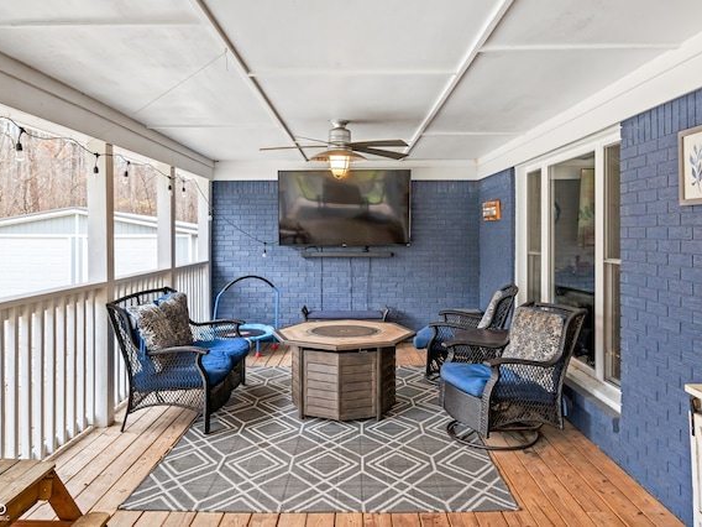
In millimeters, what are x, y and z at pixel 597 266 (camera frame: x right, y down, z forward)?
(1889, 24, 3566)

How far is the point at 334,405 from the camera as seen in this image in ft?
12.3

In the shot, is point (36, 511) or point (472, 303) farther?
point (472, 303)

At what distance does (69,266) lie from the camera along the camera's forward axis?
24.7ft

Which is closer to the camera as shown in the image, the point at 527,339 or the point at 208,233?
the point at 527,339

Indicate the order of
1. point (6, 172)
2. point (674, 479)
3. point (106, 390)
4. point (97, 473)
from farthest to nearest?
point (6, 172), point (106, 390), point (97, 473), point (674, 479)

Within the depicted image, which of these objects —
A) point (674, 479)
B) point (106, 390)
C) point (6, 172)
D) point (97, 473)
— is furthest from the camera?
point (6, 172)

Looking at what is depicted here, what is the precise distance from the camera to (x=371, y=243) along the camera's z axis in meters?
6.36

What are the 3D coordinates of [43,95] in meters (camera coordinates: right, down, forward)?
(-1.97, -1.07, 3.11)

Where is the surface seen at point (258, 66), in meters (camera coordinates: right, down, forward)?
(-0.55, -1.18, 2.85)

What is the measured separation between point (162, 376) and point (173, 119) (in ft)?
7.25

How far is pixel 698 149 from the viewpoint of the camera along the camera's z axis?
232 cm

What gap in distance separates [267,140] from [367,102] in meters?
1.84

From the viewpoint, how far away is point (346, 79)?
121 inches

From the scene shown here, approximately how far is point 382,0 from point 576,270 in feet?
9.70

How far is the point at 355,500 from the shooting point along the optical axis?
2667 millimetres

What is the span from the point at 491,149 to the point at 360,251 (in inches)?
85.1

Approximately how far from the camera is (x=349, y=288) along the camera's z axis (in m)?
6.61

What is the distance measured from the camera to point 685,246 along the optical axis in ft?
8.04

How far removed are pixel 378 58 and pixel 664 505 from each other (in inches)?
117

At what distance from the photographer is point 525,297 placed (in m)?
5.15

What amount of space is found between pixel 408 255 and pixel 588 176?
3.08 m

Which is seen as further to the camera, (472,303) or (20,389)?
(472,303)
